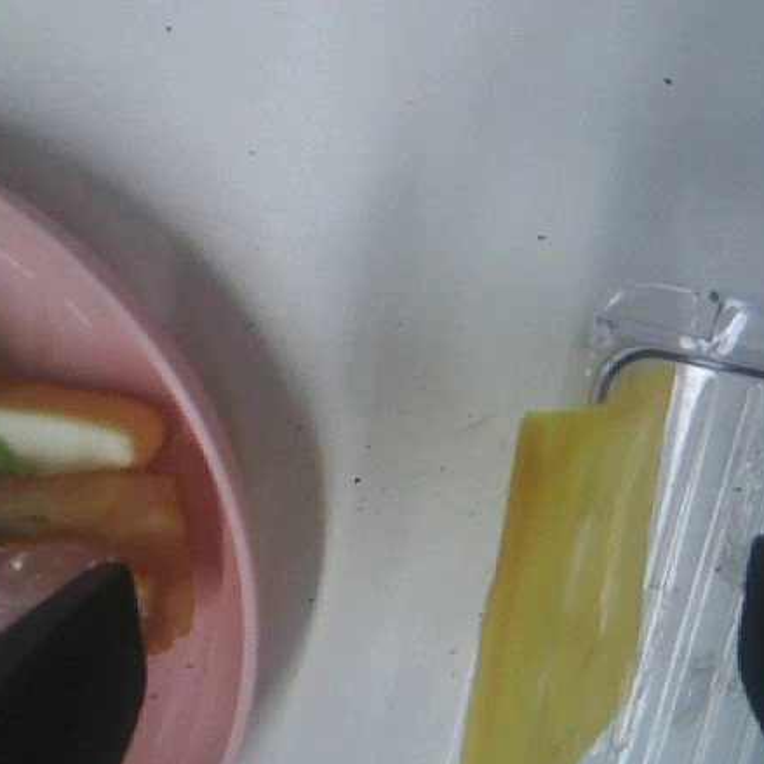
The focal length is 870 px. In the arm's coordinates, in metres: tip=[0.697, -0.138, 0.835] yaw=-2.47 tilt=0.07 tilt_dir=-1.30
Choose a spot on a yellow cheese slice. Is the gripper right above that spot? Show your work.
Yellow cheese slice: pixel (559, 639)
Spot straight below the gripper: (407, 391)
Offset right in the image ≈ 0.029 m
Offset up in the image ≈ -0.032 m
Image right, in the arm's axes = (cos(yaw), sin(yaw)) = (cos(-2.47), sin(-2.47)) = (-0.783, -0.622)
Image up, in the arm's axes = (-sin(yaw), cos(yaw)) = (0.622, -0.783)
Move = offset right · image right + offset up · image up = 0.029 · (-0.783, -0.622) + (-0.032) · (0.622, -0.783) = (-0.043, 0.007) m
Target = tip + move = (0.697, -0.138) + (-0.043, 0.007) = (0.654, -0.131) m
Distance to move = √((-0.043)² + 0.007²) = 0.044 m
Lined up (within 0.02 m)? 0.044 ≥ 0.02, so no
